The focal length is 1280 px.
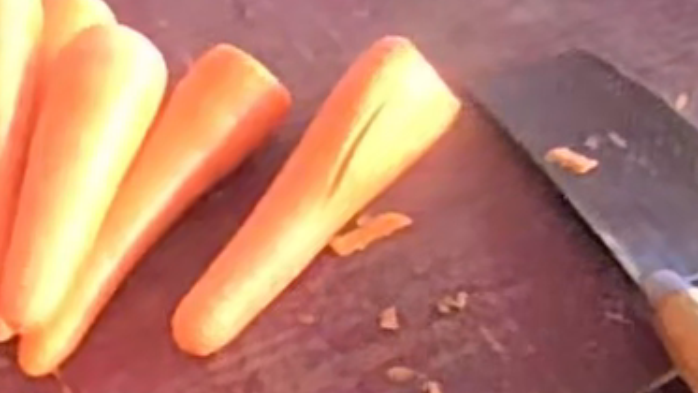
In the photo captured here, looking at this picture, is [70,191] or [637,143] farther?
[637,143]

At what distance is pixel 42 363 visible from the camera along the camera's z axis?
1.859 feet

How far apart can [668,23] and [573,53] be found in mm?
56

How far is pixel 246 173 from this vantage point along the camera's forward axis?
0.64 metres

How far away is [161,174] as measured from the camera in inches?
23.85

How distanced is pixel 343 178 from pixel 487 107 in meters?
0.11

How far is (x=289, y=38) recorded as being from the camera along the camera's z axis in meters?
0.72

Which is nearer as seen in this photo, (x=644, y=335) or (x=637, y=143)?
(x=644, y=335)

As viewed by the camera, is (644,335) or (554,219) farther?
(554,219)

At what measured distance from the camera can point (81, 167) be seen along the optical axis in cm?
57.8

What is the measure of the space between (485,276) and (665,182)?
4.00 inches

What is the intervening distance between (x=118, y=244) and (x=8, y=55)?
0.358 feet

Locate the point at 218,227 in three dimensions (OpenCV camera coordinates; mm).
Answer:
(-64, 15, 623)

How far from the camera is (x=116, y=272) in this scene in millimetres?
589

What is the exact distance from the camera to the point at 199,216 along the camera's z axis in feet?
2.07

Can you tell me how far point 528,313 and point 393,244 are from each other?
74 millimetres

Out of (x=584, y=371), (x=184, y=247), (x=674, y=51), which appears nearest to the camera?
(x=584, y=371)

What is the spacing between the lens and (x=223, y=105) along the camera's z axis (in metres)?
0.63

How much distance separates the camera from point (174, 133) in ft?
2.03

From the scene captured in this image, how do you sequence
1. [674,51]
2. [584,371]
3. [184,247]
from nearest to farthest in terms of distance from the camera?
[584,371]
[184,247]
[674,51]

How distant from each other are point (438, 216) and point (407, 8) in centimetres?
15.8

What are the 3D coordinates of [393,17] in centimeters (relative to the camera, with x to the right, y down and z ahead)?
(2.6, -10.2, 72.5)

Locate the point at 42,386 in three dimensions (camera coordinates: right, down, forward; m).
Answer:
(-0.136, 0.084, 0.569)
